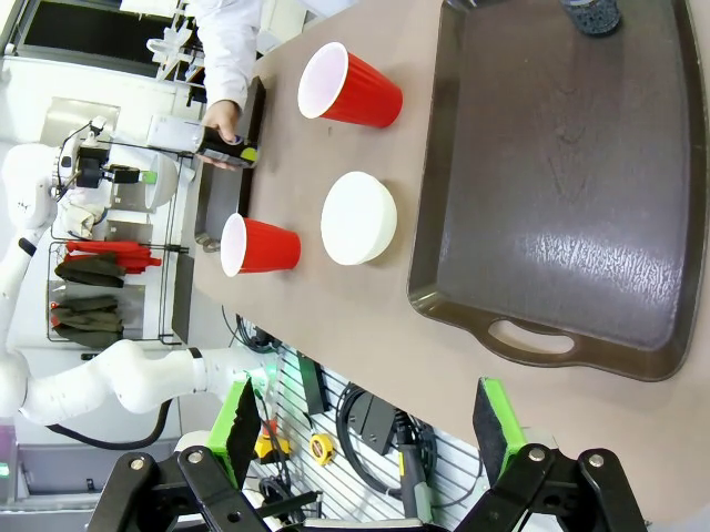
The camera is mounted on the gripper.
the point at 123,34 depth:
2.91 metres
the point at 69,68 depth:
2.71 metres
the point at 637,27 depth:
0.25 metres
the point at 288,30 depth:
2.28 metres
